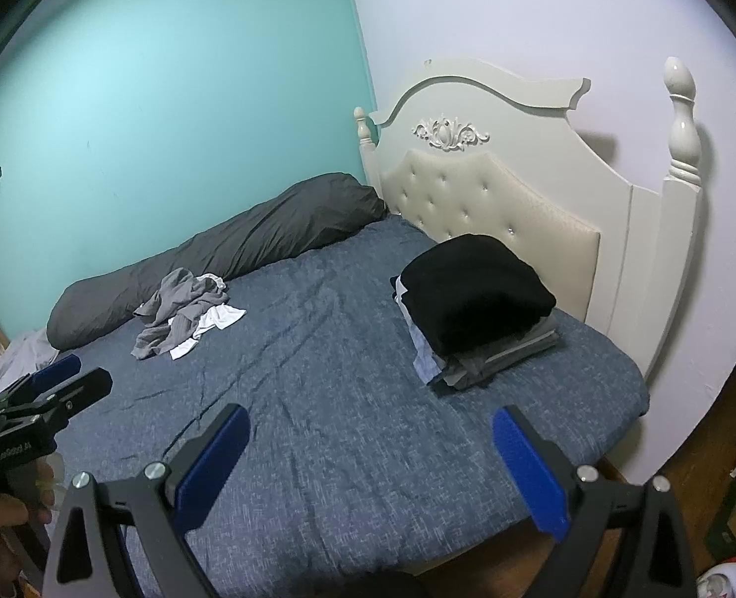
the blue bed sheet located at (334, 378) vs the cream tufted headboard located at (497, 214) closest = The blue bed sheet.
range offset the long dark grey pillow located at (234, 249) behind the spot at pixel (483, 240) = 62 cm.
farther from viewpoint the spot at pixel (109, 312) vs the spot at pixel (524, 393) = The spot at pixel (109, 312).
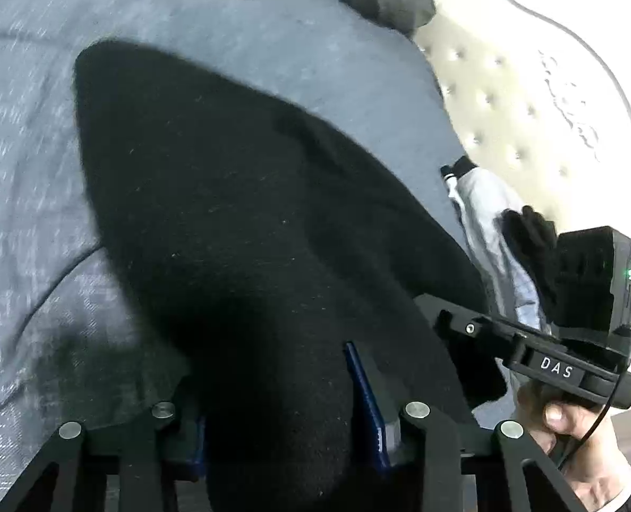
the tufted headboard located at (517, 121) vs the spot at pixel (359, 120) closest = The spot at pixel (359, 120).
range offset the spot at pixel (451, 1) behind the spot at pixel (28, 358) = 77 cm.
farther from viewpoint the spot at pixel (286, 77) vs the spot at pixel (94, 258) = The spot at pixel (286, 77).
